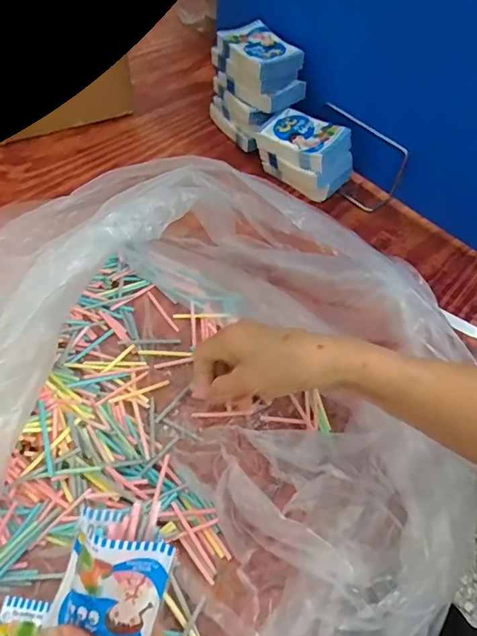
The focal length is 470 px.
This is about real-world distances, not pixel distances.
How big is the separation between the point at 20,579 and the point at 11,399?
0.138m

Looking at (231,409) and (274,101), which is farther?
(274,101)

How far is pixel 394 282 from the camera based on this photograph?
1.365 feet

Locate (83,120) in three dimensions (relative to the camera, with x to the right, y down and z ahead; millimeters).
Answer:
(-229, -292, 697)

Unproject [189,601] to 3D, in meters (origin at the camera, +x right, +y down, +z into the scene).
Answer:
(-0.037, 0.210, 0.349)

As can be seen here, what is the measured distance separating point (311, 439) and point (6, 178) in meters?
0.523

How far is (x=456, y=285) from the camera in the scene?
0.574 meters

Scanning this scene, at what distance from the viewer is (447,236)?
609mm

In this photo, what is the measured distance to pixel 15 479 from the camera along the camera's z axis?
0.376m

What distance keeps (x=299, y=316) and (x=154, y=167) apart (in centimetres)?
21.2

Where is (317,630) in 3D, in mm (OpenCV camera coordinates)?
(54, 213, 322)

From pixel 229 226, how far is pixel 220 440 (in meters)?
0.244

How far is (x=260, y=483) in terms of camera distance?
0.374 metres

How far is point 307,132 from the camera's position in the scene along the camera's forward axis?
2.044 ft

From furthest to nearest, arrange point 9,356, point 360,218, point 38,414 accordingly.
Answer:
point 360,218 > point 38,414 > point 9,356

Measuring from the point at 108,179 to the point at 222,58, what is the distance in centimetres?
29.6

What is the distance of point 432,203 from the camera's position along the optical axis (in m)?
0.610

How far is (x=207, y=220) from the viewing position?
1.637 ft

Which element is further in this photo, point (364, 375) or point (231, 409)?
point (231, 409)

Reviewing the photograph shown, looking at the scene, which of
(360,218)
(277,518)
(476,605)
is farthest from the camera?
(476,605)

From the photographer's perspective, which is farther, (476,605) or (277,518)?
(476,605)

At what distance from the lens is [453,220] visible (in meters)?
0.601

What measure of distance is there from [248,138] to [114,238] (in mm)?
382
